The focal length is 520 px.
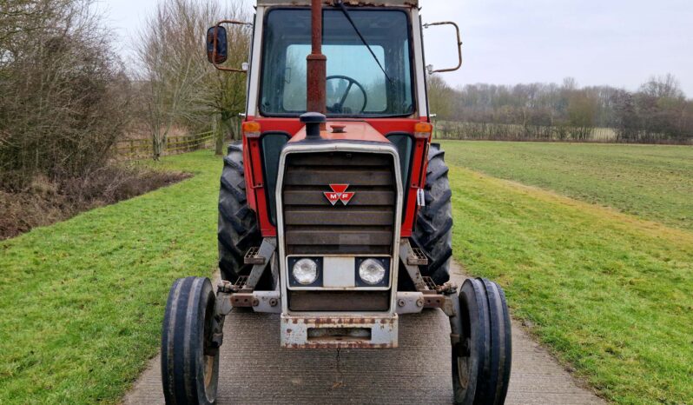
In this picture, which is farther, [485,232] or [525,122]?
[525,122]

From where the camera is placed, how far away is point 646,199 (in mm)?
15875

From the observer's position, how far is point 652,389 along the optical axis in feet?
12.1

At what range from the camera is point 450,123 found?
2429 inches

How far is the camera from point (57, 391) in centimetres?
346

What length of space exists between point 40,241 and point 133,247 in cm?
142

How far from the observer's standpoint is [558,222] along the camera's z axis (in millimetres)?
10516

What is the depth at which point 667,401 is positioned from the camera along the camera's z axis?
3.56m

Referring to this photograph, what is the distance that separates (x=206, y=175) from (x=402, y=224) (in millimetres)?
15365

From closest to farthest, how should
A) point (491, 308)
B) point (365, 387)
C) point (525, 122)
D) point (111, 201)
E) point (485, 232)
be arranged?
point (491, 308)
point (365, 387)
point (485, 232)
point (111, 201)
point (525, 122)

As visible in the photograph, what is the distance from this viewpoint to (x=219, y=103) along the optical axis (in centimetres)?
2494

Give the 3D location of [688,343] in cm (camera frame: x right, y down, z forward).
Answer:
(303, 125, 460)

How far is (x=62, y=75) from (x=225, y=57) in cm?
951

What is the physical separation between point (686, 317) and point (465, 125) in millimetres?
57476

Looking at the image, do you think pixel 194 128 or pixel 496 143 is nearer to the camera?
pixel 194 128

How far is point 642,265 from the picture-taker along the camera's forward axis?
736 centimetres

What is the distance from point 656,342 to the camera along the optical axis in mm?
4527

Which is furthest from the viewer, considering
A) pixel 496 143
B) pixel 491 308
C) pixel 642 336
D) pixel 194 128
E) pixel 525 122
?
pixel 525 122

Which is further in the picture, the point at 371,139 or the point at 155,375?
the point at 155,375

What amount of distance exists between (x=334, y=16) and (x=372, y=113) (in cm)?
77

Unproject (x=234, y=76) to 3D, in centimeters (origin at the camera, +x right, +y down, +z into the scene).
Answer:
(-532, -602, 2473)

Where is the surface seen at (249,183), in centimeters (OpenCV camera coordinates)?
(-74, -14, 397)

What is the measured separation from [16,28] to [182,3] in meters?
16.2
